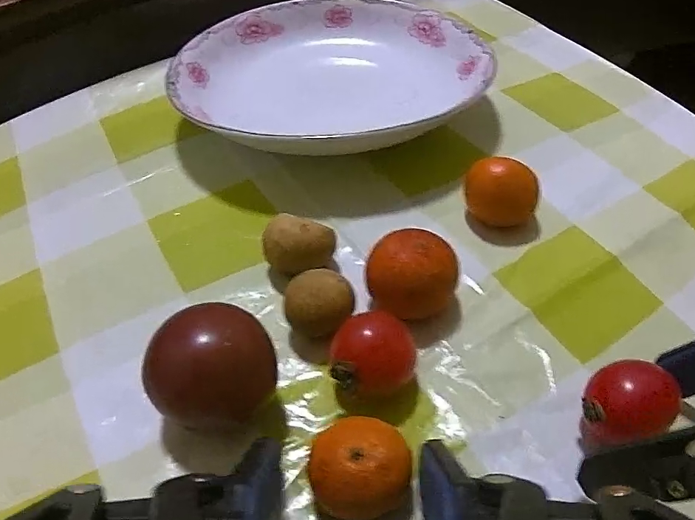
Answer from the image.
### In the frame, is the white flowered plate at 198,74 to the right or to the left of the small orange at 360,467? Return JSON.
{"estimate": "left"}

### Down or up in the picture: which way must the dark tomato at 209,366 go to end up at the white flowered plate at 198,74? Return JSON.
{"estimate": "up"}

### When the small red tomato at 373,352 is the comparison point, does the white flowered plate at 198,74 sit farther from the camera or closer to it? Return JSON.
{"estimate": "farther"}

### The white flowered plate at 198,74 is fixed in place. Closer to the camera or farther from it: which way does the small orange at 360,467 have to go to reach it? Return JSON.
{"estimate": "farther"}

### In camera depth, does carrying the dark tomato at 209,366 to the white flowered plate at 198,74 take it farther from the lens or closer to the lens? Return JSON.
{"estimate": "farther"}

